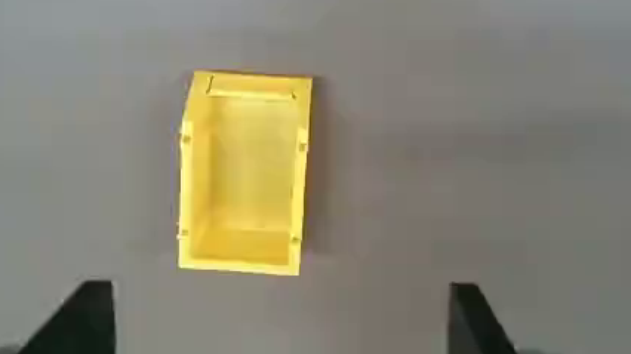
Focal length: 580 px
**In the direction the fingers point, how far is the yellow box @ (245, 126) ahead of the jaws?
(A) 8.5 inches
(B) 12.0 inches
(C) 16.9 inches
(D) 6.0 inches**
C

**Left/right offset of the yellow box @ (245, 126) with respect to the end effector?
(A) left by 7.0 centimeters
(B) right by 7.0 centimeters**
A

